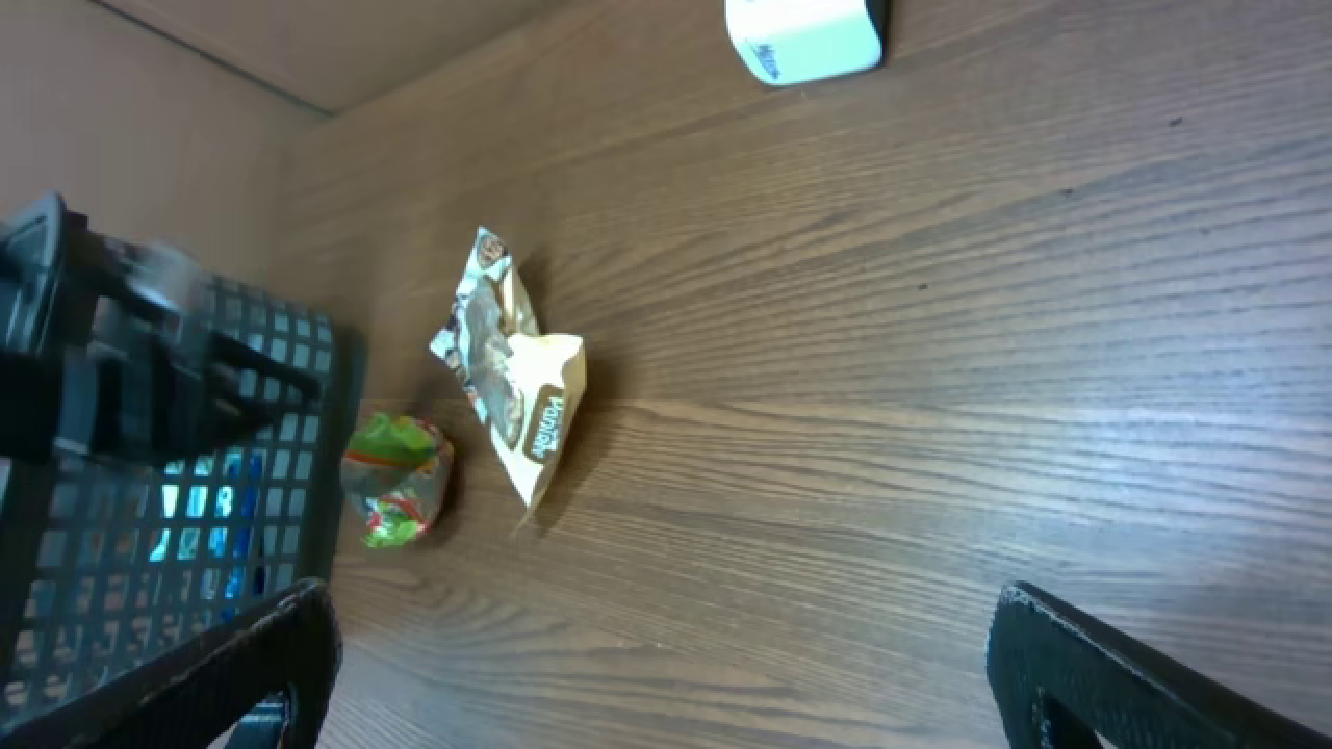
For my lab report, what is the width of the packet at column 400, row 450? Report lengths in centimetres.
8.9cm
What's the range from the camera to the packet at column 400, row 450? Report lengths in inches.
It's roughly 22.8in from the lens.
